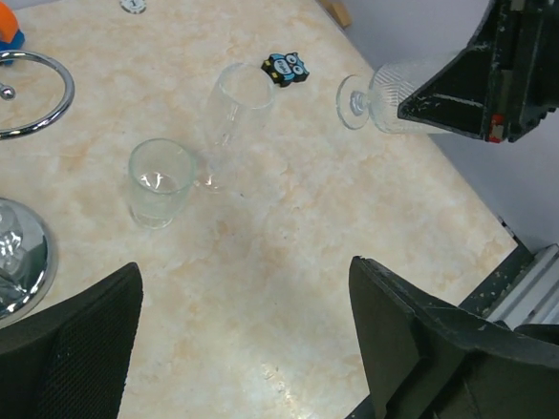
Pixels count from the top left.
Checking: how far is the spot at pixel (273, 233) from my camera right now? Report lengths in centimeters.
56.2 centimeters
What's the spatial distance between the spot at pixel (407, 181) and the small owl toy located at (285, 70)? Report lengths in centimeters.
26.9 centimeters
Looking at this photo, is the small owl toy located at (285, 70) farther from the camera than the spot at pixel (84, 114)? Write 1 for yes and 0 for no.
1
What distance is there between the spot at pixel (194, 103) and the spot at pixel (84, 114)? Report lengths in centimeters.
15.4 centimeters
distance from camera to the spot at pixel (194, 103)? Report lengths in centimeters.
60.5 centimeters
